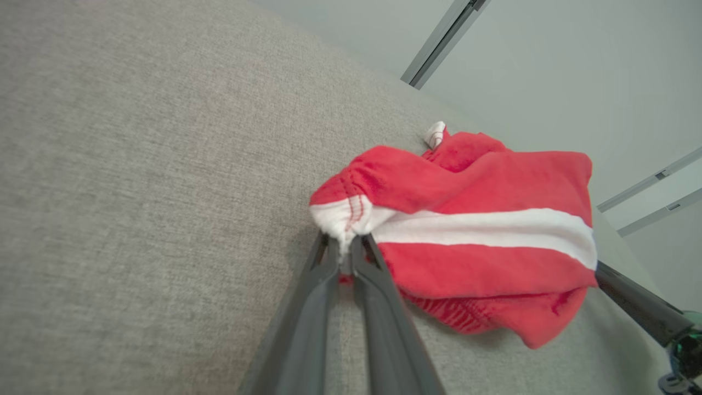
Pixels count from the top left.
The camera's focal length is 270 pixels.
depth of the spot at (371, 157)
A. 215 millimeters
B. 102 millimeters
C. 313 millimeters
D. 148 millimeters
B
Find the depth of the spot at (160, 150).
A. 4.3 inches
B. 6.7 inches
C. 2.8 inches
A
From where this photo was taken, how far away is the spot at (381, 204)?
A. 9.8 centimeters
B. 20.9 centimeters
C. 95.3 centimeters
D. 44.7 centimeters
A
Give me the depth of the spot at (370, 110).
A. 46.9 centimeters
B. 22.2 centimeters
B
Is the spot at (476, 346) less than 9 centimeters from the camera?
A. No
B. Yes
A
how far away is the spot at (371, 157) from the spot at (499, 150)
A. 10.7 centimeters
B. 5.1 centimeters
A
